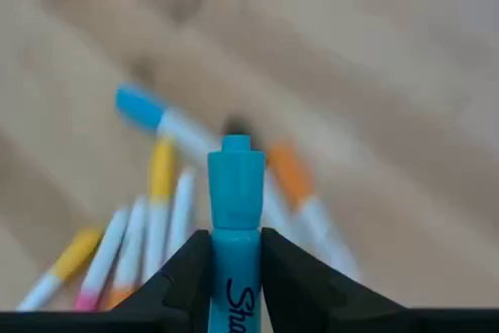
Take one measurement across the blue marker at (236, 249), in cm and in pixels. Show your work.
Physical size ≈ 1.3 cm
Opposite edges: (213, 249), (260, 250)
Size in pixels = √((260 − 213)² + (250 − 249)²) = 47 px
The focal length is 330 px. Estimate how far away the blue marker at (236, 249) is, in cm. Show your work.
Depth = focal length × physical size ÷ size in pixels = 330 × 1.3 ÷ 47 = 9.1 cm
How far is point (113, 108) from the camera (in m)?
0.217
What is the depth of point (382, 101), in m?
0.179
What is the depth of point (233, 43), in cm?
20.4
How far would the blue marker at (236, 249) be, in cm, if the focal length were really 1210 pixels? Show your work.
Depth = focal length × physical size ÷ size in pixels = 1210 × 1.3 ÷ 47 = 33.5 cm
